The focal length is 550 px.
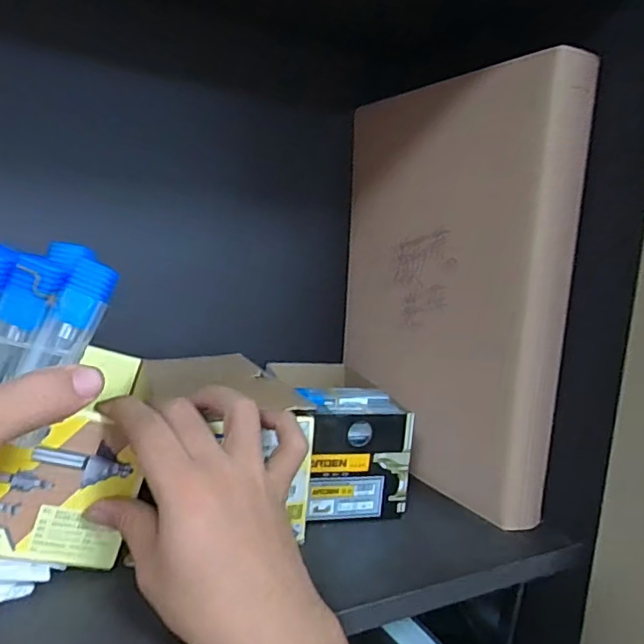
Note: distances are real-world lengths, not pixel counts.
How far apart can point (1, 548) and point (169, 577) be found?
0.399 ft

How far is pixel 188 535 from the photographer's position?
28.7 cm

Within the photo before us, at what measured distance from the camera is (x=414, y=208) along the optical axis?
1.798 ft

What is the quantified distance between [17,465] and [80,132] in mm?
488

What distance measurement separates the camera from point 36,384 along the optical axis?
0.241m

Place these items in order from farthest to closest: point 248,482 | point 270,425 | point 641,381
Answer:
point 641,381, point 270,425, point 248,482

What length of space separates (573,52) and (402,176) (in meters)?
0.190

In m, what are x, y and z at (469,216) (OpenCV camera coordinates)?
(0.131, -0.094, 0.490)

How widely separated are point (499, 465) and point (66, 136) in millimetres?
616

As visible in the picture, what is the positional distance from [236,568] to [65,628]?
4.40 inches

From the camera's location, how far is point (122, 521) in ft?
1.095

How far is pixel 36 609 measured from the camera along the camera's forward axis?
32.1 cm

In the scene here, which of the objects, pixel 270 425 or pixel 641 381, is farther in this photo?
pixel 641 381

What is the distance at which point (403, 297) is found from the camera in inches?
22.24

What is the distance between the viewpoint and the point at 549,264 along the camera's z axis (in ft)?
1.451

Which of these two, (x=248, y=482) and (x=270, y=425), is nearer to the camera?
(x=248, y=482)

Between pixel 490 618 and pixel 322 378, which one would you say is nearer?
pixel 490 618

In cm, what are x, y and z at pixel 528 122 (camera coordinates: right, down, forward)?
(16.3, -15.7, 43.5)

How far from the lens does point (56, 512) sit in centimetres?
34.2

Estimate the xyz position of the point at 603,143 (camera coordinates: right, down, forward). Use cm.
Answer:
(22.0, -13.9, 43.1)

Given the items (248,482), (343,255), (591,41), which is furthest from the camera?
(343,255)

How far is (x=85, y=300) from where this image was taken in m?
0.265

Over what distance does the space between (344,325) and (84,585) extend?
1.303ft
